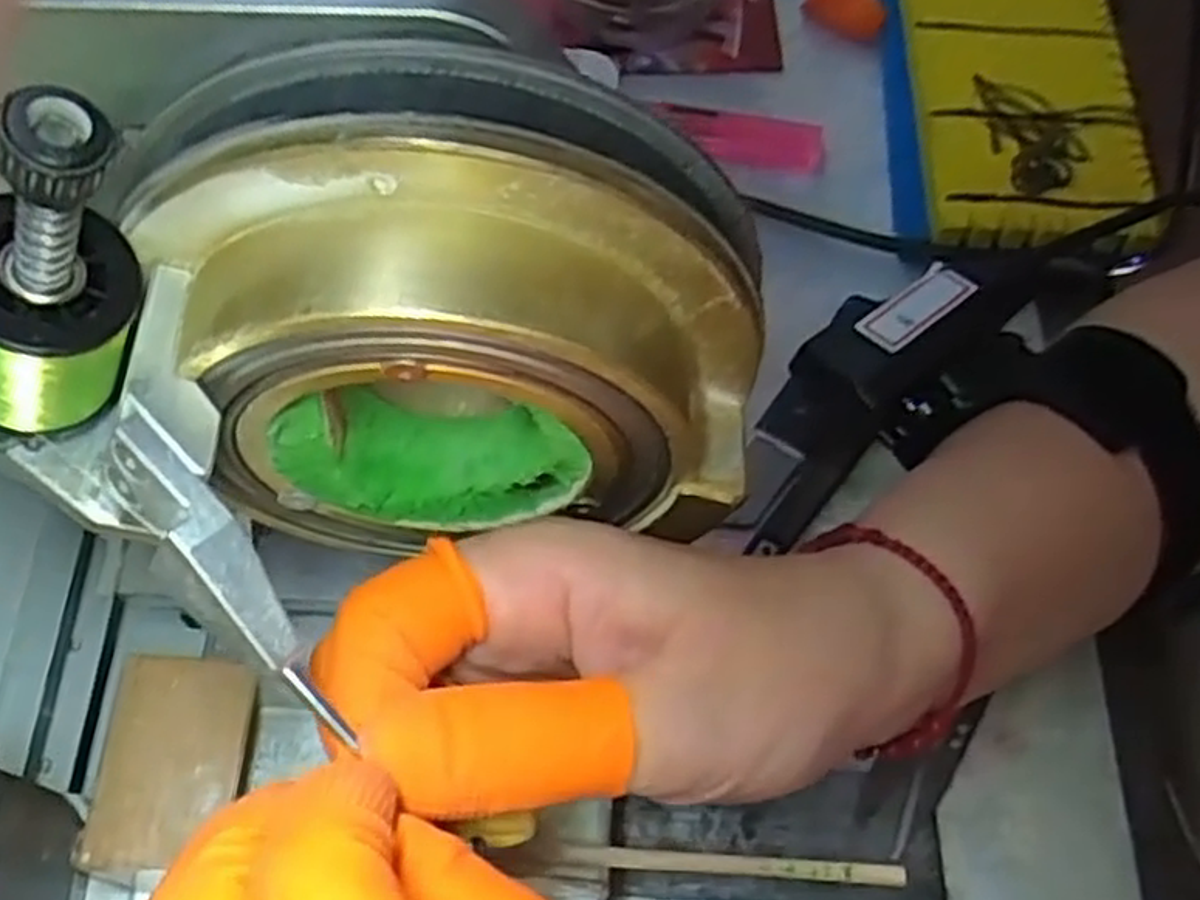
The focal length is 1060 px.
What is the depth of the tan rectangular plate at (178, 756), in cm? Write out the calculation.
Edges: (186, 657), (130, 885)
True size ≈ 5.6 cm
Size in pixels = sqrt((186 - 130)^2 + (885 - 657)^2) = 235 px
Depth = focal length * true size / size in pixels = 1060 * 5.6 / 235 = 25.3 cm
